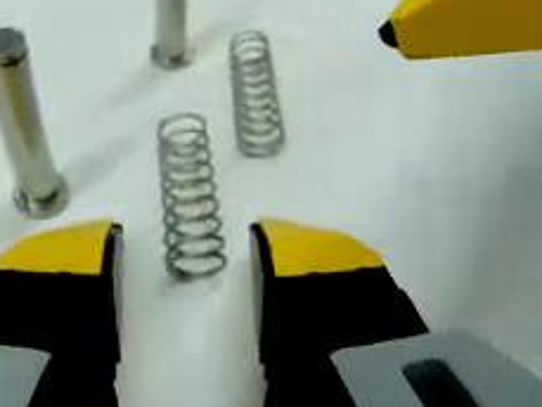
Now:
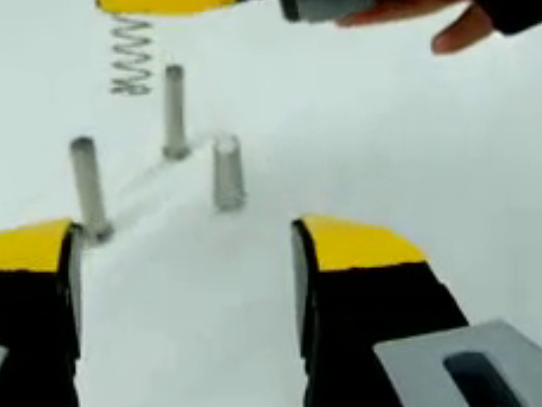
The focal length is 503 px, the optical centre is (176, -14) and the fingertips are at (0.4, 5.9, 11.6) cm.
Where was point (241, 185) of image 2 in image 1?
[277, 112]
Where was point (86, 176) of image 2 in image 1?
[16, 93]
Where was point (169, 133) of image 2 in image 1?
[162, 27]
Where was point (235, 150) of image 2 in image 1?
[263, 54]
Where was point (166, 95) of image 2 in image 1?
out of view
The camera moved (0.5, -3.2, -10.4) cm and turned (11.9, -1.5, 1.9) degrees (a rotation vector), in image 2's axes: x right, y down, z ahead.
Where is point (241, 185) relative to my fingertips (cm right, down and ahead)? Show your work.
Match in image 1: (277, 112)
Lens distortion: large, but it mostly cancels out here
With the camera's turn undone = (277, 112) rotated by (-11.9, 1.5, -1.9) degrees = (306, 228)
Shift in x = 306 - 241 = 65 px
Pixels from centre = 306 - 176 = 130 px
Depth = (focal length · move right - pixels from centre · move ahead) / shift = (503 · 0.5 - 130 · (-10.4)) / 65 = (251.5 - (-1352)) / 65 = 1603.5 / 65 = 24.7 cm
Right of the camera ≈ 3.4 cm
Down from the camera ≈ 10.4 cm
From the fingertips = (right, down, depth) - fingertips = (3.4, 10.4, 24.7) - (0.4, 5.9, 11.6) = (3.0, 4.5, 13.1) cm
Would the fingertips close on that exact spot? no
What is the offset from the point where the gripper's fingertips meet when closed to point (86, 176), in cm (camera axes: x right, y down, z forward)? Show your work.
Match in image 1: (16, 93)
Lens distortion: large, but it mostly cancels out here
With the camera's turn undone = (16, 93) rotated by (-11.9, 1.5, -1.9) degrees = (25, 213)
Shift in x = 25 - 86 = -61 px
Pixels from centre = 25 - 176 = -151 px
Depth = (focal length · move right - pixels from centre · move ahead) / shift = (503 · 0.5 - (-151) · (-10.4)) / (-61) = (251.5 - 1570.4) / (-61) = -1318.9 / (-61) = 21.6 cm
Right of the camera ≈ -4.1 cm
Down from the camera ≈ 8.7 cm
From the fingertips = (right, down, depth) - fingertips = (-4.1, 8.7, 21.6) - (0.4, 5.9, 11.6) = (-4.5, 2.8, 10.0) cm
Would the fingertips close on that exact spot? no
